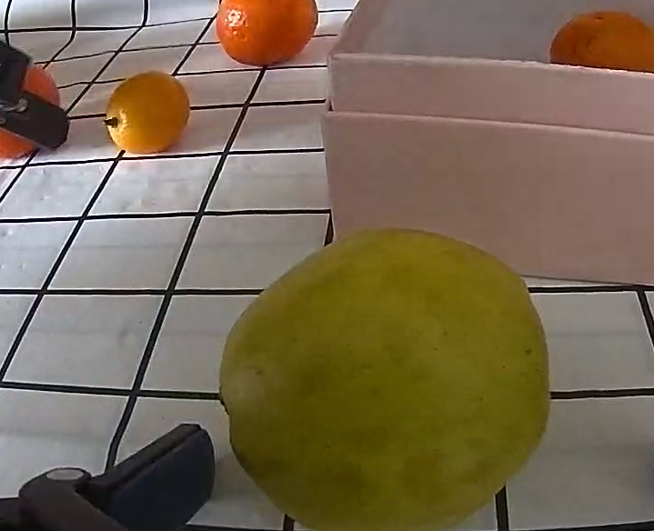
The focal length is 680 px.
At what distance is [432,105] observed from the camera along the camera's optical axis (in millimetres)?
168

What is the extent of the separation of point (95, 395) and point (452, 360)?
0.375 feet

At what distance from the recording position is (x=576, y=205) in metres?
0.175

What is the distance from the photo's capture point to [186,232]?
227mm

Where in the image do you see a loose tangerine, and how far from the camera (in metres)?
(268,21), 0.302 metres

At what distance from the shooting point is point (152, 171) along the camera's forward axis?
0.259 m

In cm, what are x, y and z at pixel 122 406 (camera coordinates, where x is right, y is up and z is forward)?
(-5.5, -3.7, 17.3)

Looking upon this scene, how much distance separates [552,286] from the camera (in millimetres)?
190

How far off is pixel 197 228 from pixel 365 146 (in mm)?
76

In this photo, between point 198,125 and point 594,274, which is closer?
point 594,274

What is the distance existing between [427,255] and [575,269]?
9.7 centimetres

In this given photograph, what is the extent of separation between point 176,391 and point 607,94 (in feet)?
0.441

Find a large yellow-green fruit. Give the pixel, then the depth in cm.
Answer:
(391, 380), 10.1 cm

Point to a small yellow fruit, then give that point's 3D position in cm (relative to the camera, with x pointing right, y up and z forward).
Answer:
(147,114), at (-7.0, 5.8, 25.3)

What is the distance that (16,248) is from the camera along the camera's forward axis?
23.2cm

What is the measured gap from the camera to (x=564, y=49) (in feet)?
0.822

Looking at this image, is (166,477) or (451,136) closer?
(166,477)

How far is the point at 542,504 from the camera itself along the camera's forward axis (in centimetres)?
13.8

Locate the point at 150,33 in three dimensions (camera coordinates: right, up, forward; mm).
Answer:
(-107, 136, 377)

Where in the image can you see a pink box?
[609, 207]

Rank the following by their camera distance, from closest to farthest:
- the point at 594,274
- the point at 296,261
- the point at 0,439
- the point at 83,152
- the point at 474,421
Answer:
the point at 474,421 < the point at 0,439 < the point at 594,274 < the point at 296,261 < the point at 83,152
